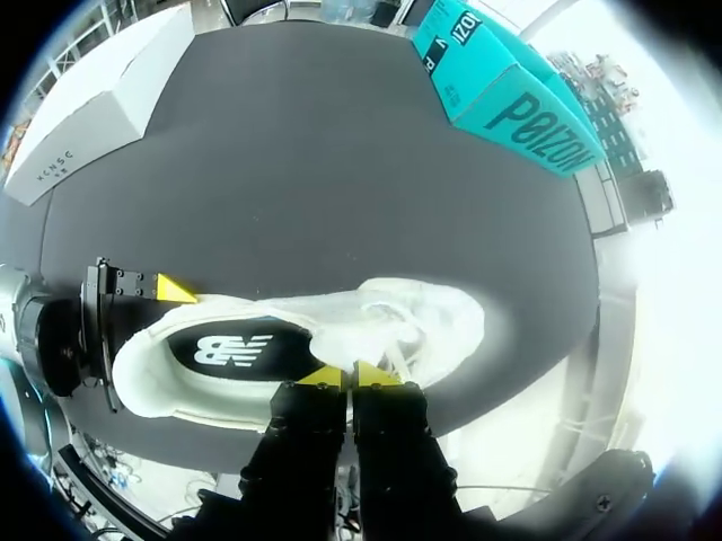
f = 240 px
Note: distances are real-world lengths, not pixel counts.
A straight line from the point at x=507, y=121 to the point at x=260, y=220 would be 37.2 cm long.
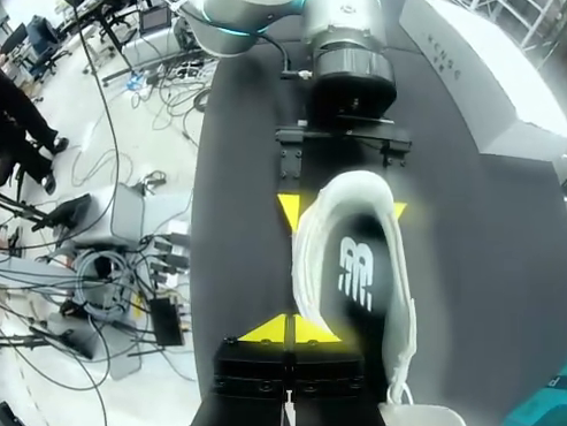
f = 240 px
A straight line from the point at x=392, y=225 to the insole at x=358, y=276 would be 5.3 cm long.
